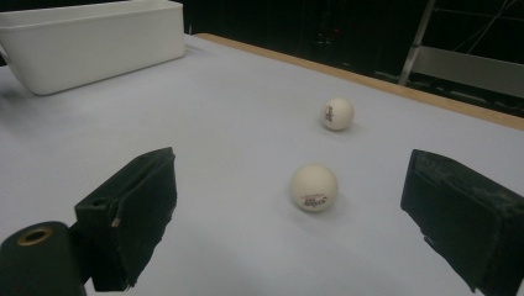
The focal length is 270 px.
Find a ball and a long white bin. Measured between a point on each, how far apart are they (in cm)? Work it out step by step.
Ball: at (313, 181), depth ≈ 21.6 cm
Long white bin: at (73, 46), depth ≈ 37.9 cm
Gap in the image plane ≈ 35.4 cm
Depth gap = 37.9 − 21.6 = 16.3 cm
Total distance = √(gap in the image plane² + depth gap²) = √(35.4² + 16.3²) = 39.0 cm
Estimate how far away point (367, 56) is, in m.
1.915
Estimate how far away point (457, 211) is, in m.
0.068
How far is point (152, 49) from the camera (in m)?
0.476
